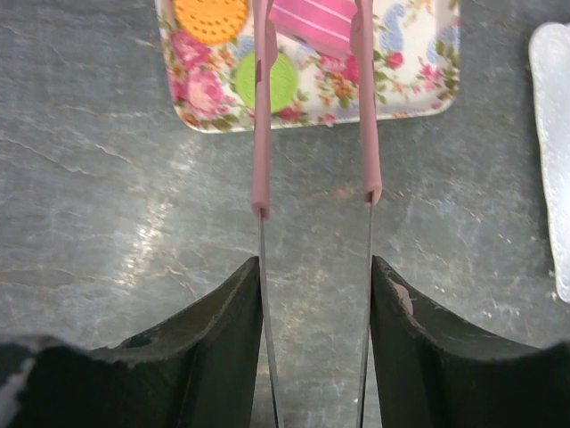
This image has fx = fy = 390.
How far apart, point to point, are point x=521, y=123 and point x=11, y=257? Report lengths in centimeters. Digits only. 41.9
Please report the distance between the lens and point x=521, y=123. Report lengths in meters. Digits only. 0.316
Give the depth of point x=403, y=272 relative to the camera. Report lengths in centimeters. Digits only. 33.4
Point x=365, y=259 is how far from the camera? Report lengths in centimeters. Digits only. 32.8
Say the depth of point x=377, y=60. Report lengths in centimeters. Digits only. 28.9
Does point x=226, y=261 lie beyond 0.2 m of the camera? Yes
